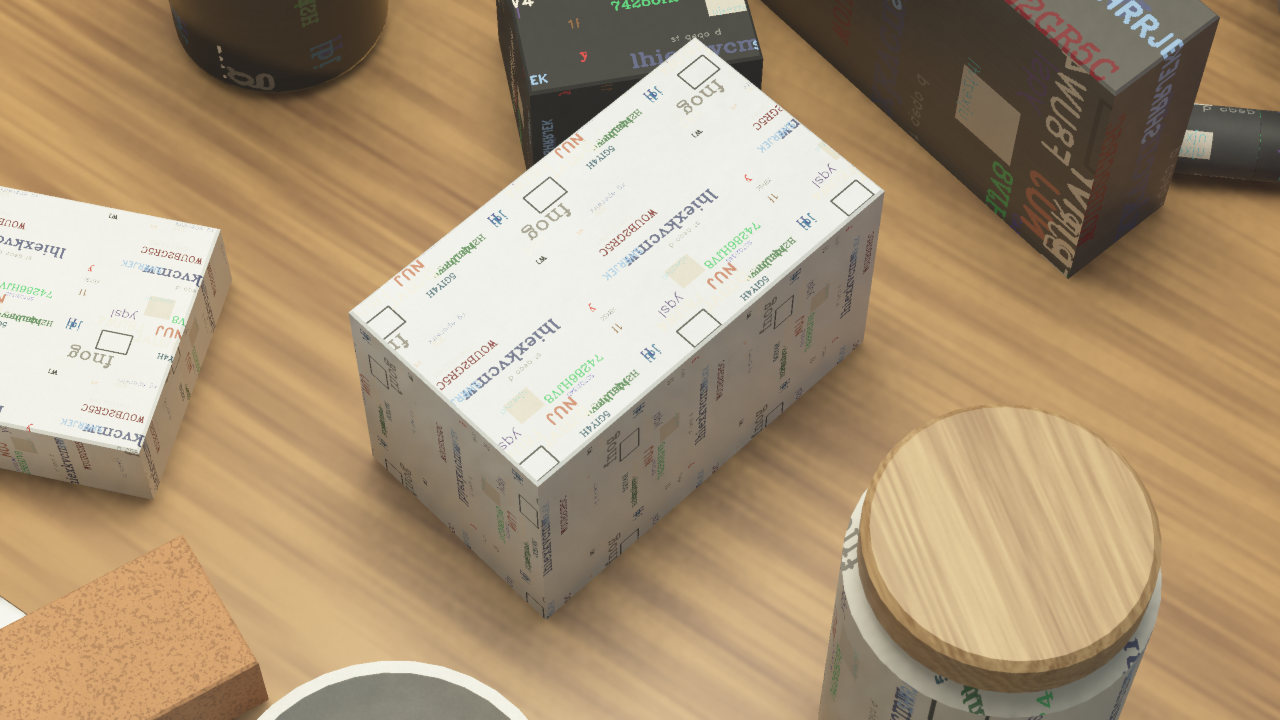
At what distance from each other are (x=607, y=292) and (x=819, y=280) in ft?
0.201

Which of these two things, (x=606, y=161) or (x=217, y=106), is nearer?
(x=606, y=161)

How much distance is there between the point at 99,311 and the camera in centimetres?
76.5

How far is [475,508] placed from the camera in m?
0.732

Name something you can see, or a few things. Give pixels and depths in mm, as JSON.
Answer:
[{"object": "battery", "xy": [1231, 143], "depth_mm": 807}]

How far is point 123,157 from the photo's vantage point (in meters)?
0.826

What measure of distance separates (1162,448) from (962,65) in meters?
0.122

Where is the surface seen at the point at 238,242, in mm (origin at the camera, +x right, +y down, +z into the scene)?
(-118, -35, 811)

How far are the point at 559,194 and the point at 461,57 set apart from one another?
0.134 metres

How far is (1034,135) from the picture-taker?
771 millimetres

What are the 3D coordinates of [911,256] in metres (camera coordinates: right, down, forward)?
(0.080, -0.030, 0.809)

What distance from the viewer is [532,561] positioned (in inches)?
28.51

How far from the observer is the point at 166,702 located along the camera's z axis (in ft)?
2.329

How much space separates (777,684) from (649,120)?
0.155 metres

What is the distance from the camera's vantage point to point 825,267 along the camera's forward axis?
0.731m

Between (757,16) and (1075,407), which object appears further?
(757,16)

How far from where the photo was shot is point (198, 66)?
2.749 ft

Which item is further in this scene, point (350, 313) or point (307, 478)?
point (307, 478)
